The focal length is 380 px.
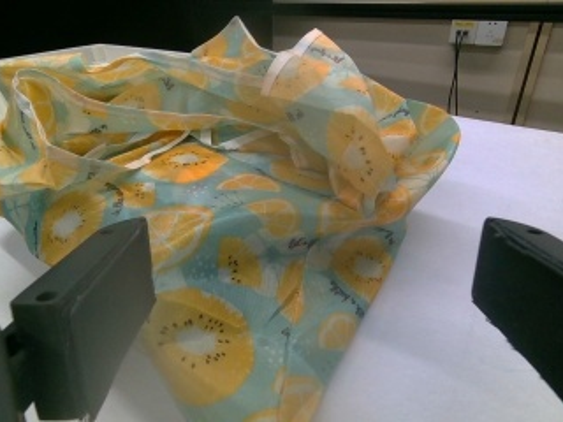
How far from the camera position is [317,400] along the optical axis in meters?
0.17

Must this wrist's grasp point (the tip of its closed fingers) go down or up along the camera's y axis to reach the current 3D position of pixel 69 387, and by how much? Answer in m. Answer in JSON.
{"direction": "down", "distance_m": 0.023}

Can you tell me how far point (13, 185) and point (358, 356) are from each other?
19.0 centimetres

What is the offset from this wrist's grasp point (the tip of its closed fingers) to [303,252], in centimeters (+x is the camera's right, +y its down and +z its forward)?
(0.4, 1.5, 8.7)

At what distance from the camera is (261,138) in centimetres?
25.0

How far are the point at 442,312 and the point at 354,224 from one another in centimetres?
7.2

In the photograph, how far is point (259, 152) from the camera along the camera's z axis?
245 mm

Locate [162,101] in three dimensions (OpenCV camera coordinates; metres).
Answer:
(-0.081, -0.075, 0.259)

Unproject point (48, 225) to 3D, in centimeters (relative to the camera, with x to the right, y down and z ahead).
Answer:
(-12.4, 0.8, 20.1)

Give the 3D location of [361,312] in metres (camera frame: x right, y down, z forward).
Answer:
(0.043, 0.054, 0.205)

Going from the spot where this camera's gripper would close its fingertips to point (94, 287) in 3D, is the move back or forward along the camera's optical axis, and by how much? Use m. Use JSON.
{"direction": "back", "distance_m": 0.044}

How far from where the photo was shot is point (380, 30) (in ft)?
4.84

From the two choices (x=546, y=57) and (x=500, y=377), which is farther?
(x=546, y=57)

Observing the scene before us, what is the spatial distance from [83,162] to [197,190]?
2.25 inches

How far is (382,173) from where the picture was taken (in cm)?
18.5

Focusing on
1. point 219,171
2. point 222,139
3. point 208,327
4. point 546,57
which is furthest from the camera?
point 546,57

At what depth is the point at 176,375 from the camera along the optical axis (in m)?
0.15

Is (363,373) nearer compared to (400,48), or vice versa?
(363,373)

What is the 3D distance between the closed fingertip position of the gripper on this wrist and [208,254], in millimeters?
72

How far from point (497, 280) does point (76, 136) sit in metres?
0.24

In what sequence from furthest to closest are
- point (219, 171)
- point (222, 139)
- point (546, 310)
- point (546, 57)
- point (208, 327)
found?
point (546, 57), point (222, 139), point (219, 171), point (208, 327), point (546, 310)

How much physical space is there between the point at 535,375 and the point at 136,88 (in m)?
0.28

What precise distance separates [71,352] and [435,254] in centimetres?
23.6

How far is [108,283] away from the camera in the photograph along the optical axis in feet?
0.24

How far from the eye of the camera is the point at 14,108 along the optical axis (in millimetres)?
211

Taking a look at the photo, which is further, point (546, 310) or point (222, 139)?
point (222, 139)

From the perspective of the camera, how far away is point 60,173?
0.19 m
